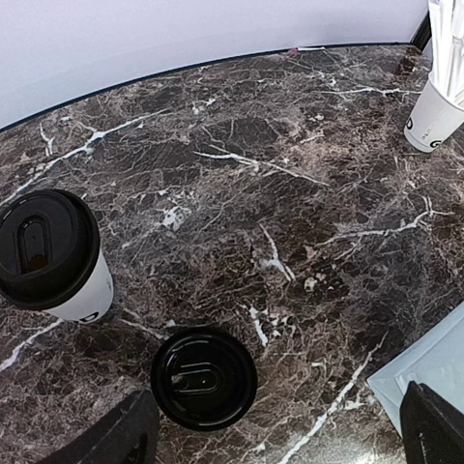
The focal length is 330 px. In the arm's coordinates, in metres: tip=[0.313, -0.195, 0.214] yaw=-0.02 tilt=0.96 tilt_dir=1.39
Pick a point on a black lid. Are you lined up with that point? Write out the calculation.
Black lid: at (202, 376)
Going straight down, the gripper lands at: (230, 407)
Offset right in the image ≈ -0.025 m
Offset up in the image ≈ 0.027 m
Image right, in the arm's axes = (cos(yaw), sin(yaw)) = (cos(-0.02), sin(-0.02)) = (1.000, -0.020)
Image up, in the arm's axes = (-sin(yaw), cos(yaw)) = (0.020, 1.000)
Move = offset right × image right + offset up × image up = -0.025 × (1.000, -0.020) + 0.027 × (0.020, 1.000) = (-0.024, 0.028) m
Goal = tip + move = (0.313, -0.195) + (-0.024, 0.028) = (0.289, -0.167) m
Distance to move = √((-0.024)² + 0.028²) = 0.037 m
Lined up (within 0.02 m)? 0.037 ≥ 0.02, so no
